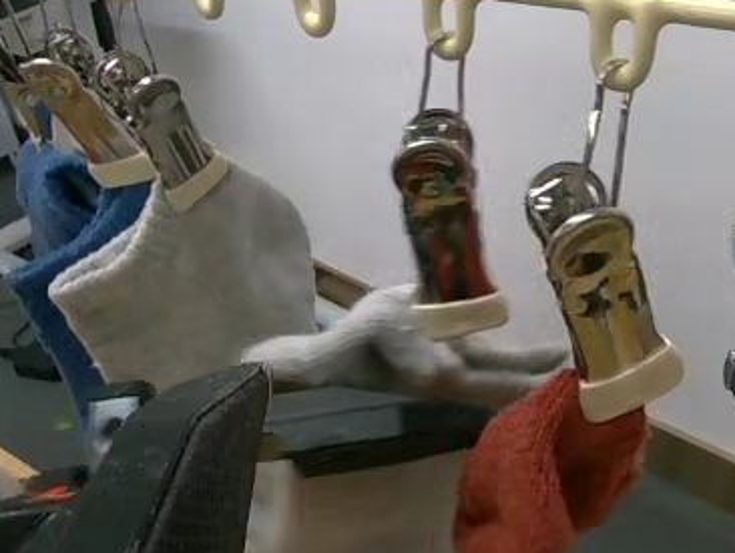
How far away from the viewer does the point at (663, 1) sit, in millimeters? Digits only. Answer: 176
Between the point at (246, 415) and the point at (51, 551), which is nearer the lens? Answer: point at (51, 551)
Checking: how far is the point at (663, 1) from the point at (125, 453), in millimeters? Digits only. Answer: 155
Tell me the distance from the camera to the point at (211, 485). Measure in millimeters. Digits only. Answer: 81
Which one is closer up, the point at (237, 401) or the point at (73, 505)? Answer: point at (73, 505)
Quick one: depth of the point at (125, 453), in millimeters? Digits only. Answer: 80
